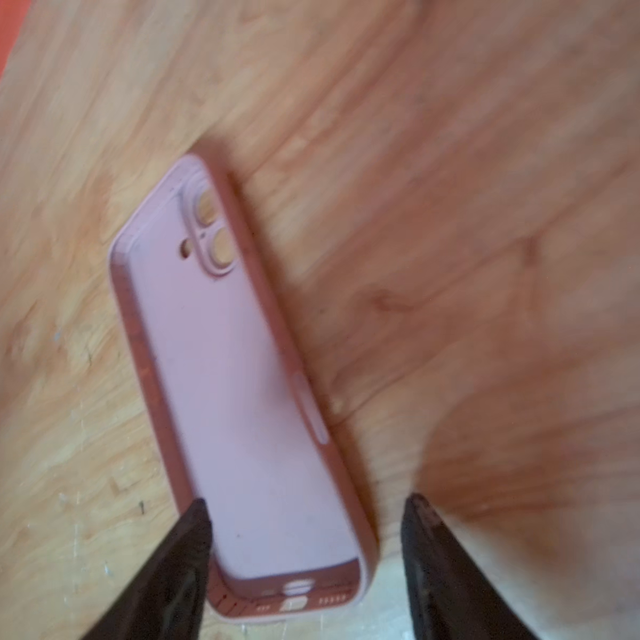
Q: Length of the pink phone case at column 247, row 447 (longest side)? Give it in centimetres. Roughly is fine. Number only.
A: 16
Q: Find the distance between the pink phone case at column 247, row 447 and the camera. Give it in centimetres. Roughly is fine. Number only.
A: 13
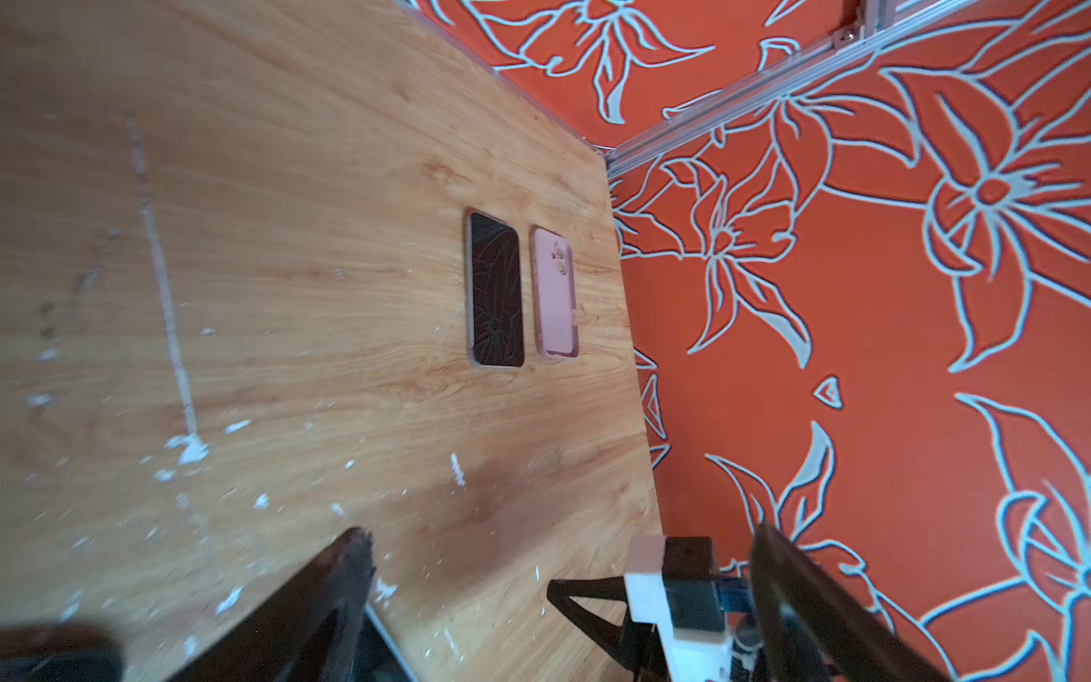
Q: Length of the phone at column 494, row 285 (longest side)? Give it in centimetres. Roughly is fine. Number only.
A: 15
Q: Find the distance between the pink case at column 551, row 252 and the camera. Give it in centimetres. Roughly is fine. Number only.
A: 49
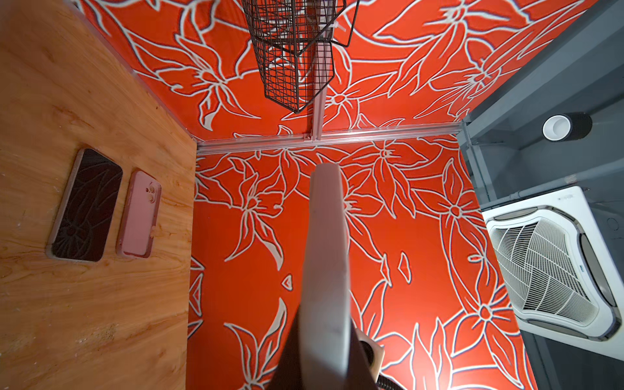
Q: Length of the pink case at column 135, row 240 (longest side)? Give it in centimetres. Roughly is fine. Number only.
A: 15
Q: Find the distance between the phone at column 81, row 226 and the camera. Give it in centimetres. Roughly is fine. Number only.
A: 30
